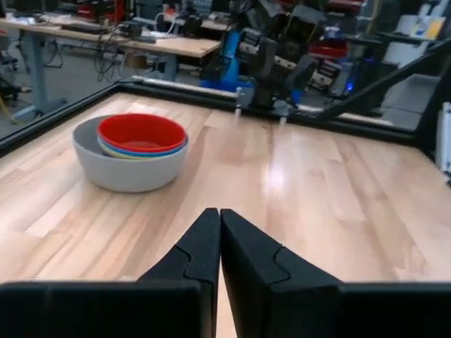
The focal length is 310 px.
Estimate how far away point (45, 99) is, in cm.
277.1
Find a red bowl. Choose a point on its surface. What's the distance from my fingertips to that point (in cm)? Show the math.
Where the fingertips would meet: pixel (220, 224), depth ≈ 11.0 cm
Red bowl: pixel (143, 132), depth ≈ 46.7 cm
Ahead = object depth - fingertip depth = 46.7 - 11.0 = 35.7 cm
Right of the fingertips ≈ -8.5 cm
Down from the fingertips ≈ -7.9 cm
Straight-line distance = √(ahead² + right² + down²) = √(35.7² + (-8.5)² + (-7.9)²) = 37.5 cm
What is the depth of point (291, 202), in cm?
42.7
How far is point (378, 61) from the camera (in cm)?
326.2
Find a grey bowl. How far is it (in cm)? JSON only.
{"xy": [121, 175], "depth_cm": 37.1}
